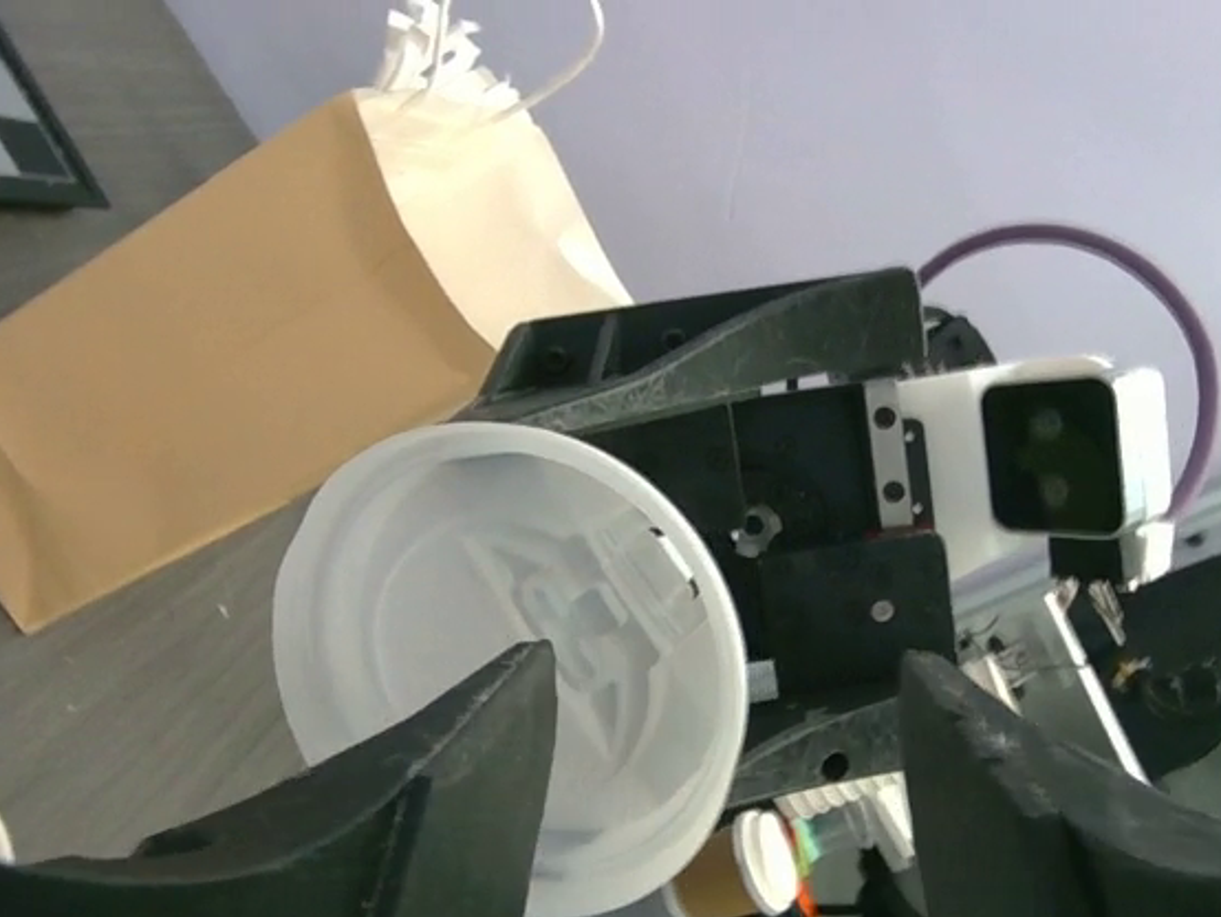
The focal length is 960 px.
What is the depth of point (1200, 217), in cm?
78.9
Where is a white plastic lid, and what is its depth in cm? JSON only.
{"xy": [488, 538], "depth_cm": 17.6}
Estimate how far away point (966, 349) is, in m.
0.319
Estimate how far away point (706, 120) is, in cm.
77.9
